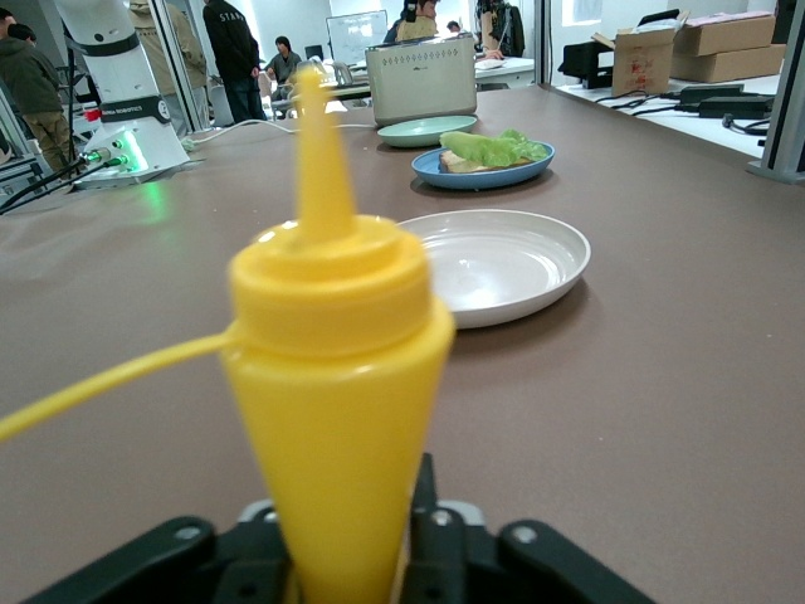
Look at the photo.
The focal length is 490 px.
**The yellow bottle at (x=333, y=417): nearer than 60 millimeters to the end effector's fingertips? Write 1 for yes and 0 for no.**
0

